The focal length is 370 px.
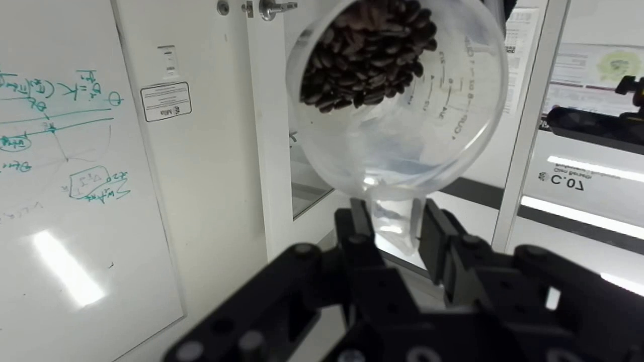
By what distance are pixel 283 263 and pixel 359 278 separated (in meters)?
0.026

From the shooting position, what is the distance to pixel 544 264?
11.4 cm

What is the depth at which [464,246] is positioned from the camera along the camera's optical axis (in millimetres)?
124

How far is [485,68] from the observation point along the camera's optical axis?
6.87 inches

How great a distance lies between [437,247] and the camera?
136 millimetres

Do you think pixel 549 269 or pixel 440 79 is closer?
pixel 549 269

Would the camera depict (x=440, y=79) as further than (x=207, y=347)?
Yes

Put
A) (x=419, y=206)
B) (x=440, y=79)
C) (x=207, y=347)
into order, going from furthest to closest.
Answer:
(x=440, y=79), (x=419, y=206), (x=207, y=347)

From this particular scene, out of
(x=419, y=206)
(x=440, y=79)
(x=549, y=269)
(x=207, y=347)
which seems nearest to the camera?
(x=207, y=347)

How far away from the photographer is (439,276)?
136mm

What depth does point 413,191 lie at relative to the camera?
18.3 centimetres

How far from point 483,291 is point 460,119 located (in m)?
0.118

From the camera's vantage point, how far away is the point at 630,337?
3.66 inches

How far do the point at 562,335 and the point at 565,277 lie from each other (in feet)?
0.119

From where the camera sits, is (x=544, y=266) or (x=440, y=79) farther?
(x=440, y=79)

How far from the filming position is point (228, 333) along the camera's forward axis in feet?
0.285

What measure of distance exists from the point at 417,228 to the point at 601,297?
70 mm

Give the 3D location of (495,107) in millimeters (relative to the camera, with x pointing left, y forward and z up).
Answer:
(-81, 173, 34)

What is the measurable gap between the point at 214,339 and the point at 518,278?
79 mm

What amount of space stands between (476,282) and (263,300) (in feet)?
0.186

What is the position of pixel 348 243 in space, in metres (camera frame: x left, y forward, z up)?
(-0.009, 0.128, -0.021)

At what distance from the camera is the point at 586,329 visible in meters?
0.103

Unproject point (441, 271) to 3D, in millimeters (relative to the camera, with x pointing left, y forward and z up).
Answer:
(-43, 134, -33)
